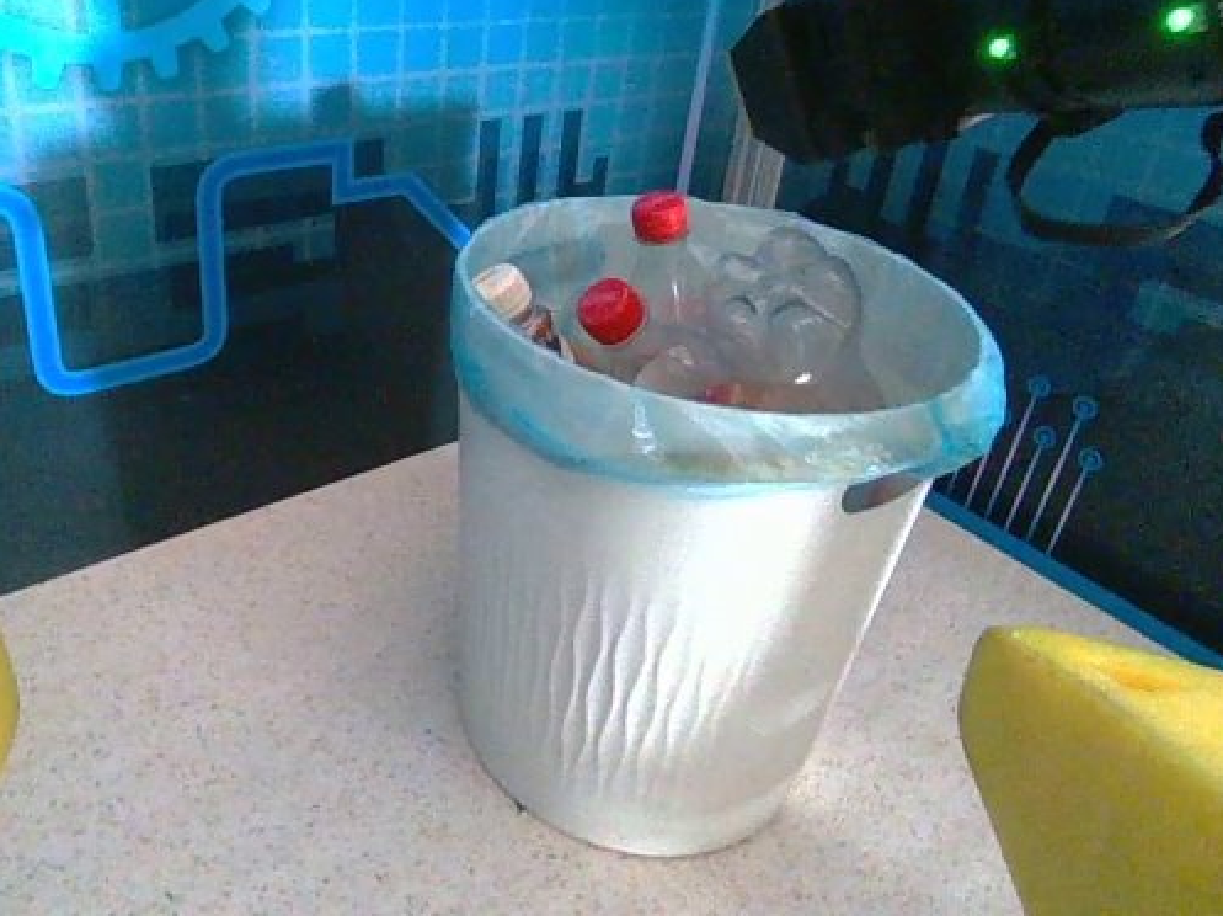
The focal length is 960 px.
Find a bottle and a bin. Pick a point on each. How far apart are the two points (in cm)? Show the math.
Bottle: at (505, 289), depth ≈ 48.1 cm
Bin: at (675, 565), depth ≈ 41.1 cm
Offset in the image plane ≈ 14.0 cm
Depth offset = 48.1 - 41.1 = 7.0 cm
Total distance = √(offset in the image plane² + depth offset²) = √(14.0² + 7.0²) = 15.7 cm
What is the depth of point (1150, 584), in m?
0.740
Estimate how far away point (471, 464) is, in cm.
47.9
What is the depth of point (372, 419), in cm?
80.7
